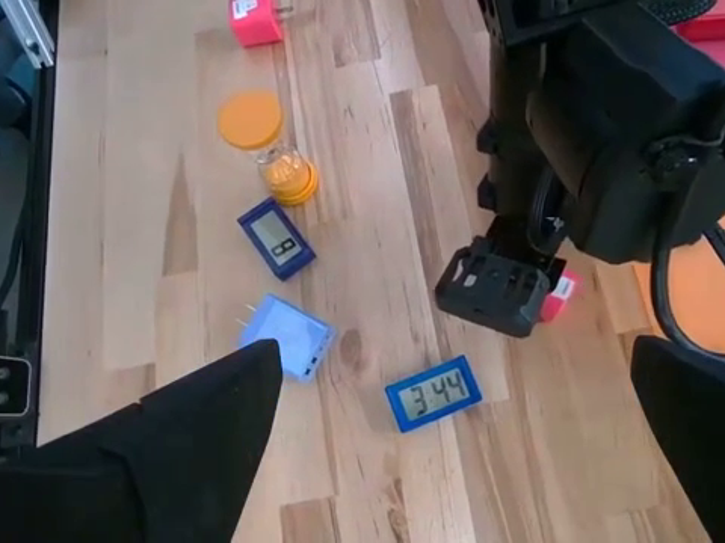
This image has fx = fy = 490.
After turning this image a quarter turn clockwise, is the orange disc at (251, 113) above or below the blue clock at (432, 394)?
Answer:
above
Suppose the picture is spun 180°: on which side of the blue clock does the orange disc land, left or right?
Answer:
right
